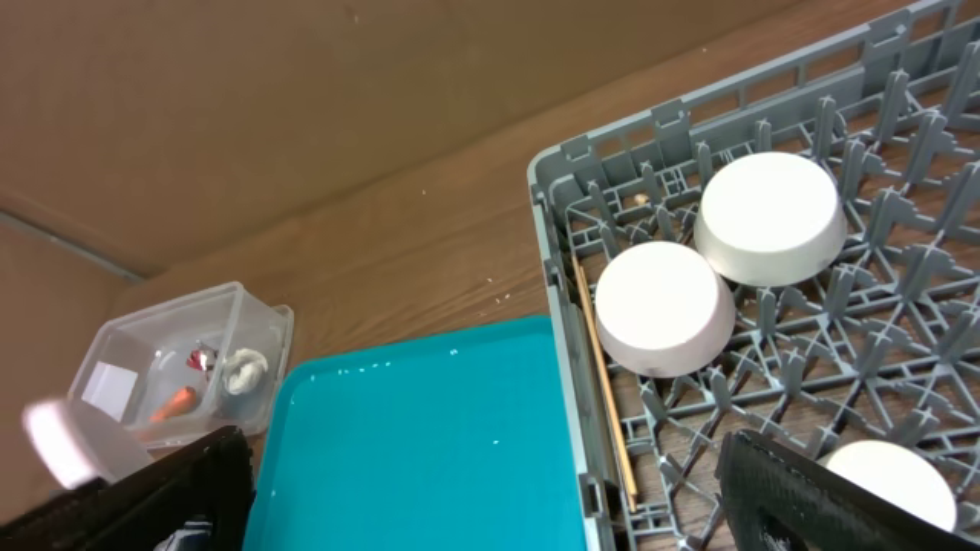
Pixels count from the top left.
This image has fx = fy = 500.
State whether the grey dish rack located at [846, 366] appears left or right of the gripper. right
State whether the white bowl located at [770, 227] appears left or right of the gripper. right
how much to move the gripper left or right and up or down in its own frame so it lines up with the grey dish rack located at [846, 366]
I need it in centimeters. 28.2 cm to the right, 15.6 cm down
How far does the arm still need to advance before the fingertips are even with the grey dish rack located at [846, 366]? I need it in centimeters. 25.2 cm
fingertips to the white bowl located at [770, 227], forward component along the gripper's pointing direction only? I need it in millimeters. 300 mm
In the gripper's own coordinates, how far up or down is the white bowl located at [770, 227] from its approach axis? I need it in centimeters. 5.7 cm down
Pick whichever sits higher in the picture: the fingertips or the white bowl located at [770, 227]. the white bowl located at [770, 227]
